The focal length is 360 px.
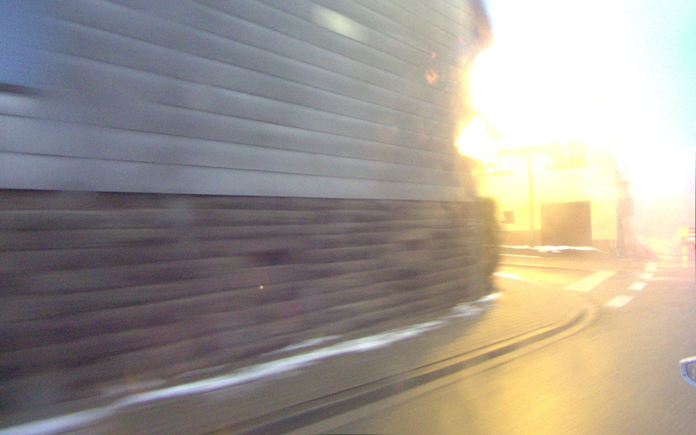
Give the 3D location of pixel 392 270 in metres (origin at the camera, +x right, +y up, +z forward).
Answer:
(0.64, -0.73, 5.45)

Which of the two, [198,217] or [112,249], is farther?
[198,217]

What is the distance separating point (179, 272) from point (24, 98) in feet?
5.87

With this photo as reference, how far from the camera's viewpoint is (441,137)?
21.0 ft

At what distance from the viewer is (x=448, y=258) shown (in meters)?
6.39

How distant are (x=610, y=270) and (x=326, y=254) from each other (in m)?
20.6

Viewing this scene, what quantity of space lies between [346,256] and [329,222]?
551 millimetres

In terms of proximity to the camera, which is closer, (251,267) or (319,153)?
(251,267)

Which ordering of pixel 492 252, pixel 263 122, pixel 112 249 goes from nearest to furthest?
1. pixel 112 249
2. pixel 263 122
3. pixel 492 252

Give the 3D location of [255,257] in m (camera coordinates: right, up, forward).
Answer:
(-1.12, -0.42, 4.17)

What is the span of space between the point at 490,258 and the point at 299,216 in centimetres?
488

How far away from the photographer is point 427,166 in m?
6.09

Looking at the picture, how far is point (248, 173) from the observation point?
397cm

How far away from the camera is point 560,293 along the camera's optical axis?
7.27 metres

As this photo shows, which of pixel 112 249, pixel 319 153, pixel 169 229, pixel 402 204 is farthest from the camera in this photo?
pixel 402 204

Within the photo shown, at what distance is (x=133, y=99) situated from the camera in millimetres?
3239

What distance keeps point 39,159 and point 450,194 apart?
18.5 feet

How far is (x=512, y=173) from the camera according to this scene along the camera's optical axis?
71.2ft

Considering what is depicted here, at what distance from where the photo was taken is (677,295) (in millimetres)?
7723

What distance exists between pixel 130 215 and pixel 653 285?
1126 centimetres

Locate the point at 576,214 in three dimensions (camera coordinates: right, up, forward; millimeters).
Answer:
(12841, 341, 20250)

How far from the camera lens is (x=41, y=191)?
2.83 metres

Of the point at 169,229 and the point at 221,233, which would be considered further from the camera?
the point at 221,233
